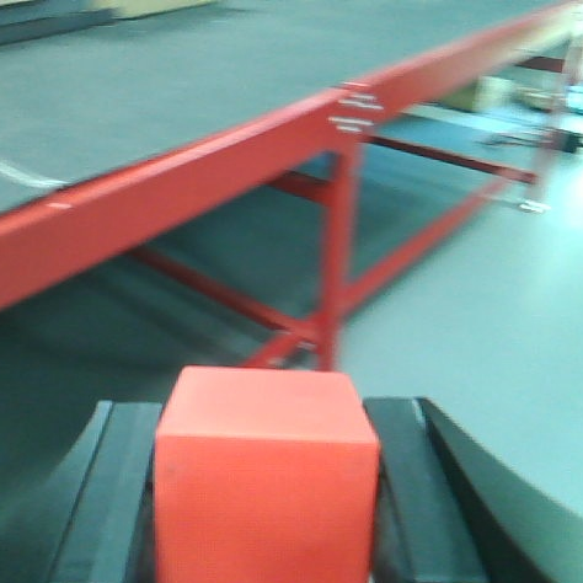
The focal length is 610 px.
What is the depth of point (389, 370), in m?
1.548
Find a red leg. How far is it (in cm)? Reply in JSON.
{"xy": [341, 246], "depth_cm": 126.1}
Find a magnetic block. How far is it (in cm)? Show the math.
Pixel: (265, 486)
Endpoints: (153, 478), (378, 478)
Size in pixels = 378 − 153 = 225 px
Real size ≈ 3.6 cm
Distance from the camera = focal length × real size / size in pixels = 610 × 3.6 / 225 = 9.8 cm
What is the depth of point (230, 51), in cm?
130.9
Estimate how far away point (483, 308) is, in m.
1.765
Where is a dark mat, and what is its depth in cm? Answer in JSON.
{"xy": [171, 86], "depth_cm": 109.7}
